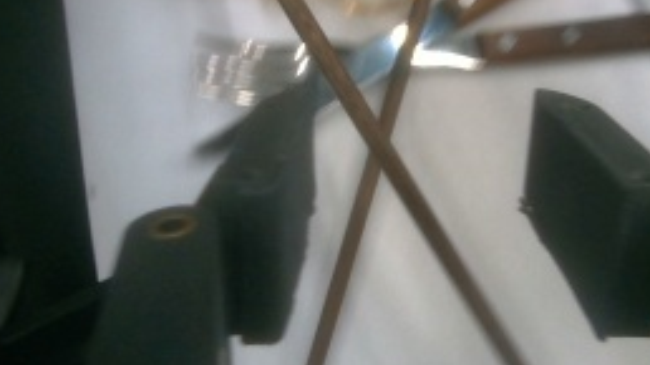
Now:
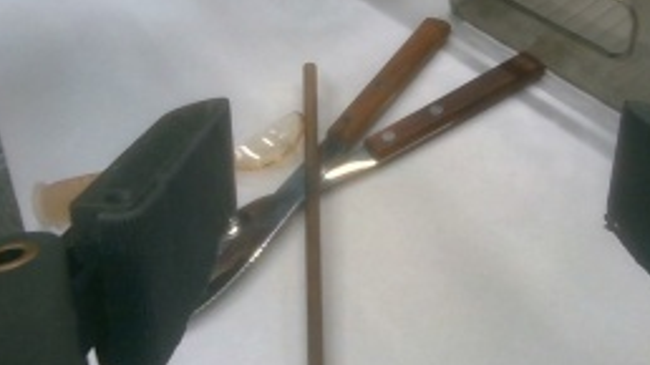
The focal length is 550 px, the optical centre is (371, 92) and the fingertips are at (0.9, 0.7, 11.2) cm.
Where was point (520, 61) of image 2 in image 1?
out of view
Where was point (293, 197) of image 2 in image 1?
[380, 61]
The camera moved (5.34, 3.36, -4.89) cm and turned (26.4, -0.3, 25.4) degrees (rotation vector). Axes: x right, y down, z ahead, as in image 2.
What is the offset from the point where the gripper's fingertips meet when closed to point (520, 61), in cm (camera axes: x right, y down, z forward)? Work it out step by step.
Same point in image 1: out of view, so can't triangulate
Depth ≈ 27.4 cm
Right of the camera = (x − centre x) × depth / focal length = (520 − 371) × 27.4 / 550 = 7.4 cm
Down from the camera = (y − centre y) × depth / focal length = (61 − 92) × 27.4 / 550 = -1.5 cm
Offset = (right, down, depth) − fingertips = (7.4, -1.5, 27.4) − (0.9, 0.7, 11.2) = (6.5, -2.2, 16.2) cm
Is that point where the fingertips would close? no
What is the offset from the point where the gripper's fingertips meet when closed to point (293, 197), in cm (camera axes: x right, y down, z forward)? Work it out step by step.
Same point in image 1: (380, 61)
Lens distortion: small
With the camera's turn undone = (380, 61) rotated by (-26.4, 0.3, -25.4) degrees = (428, 317)
Parallax in x = 428 − 293 = 135 px
Pixels from centre = 428 − 371 = 57 px
Depth = (focal length × move right − pixels from centre × move ahead) / parallax = (550 × 5.34 − 57 × (-4.89)) / 135 = (2937 − (-278.73)) / 135 = 3215.73 / 135 = 23.8 cm
Right of the camera = (x − centre x) × depth / focal length = (293 − 371) × 23.8 / 550 = -3.4 cm
Down from the camera = (y − centre y) × depth / focal length = (197 − 92) × 23.8 / 550 = 4.5 cm
Offset = (right, down, depth) − fingertips = (-3.4, 4.5, 23.8) − (0.9, 0.7, 11.2) = (-4.3, 3.8, 12.6) cm
Is that point where the fingertips would close? no
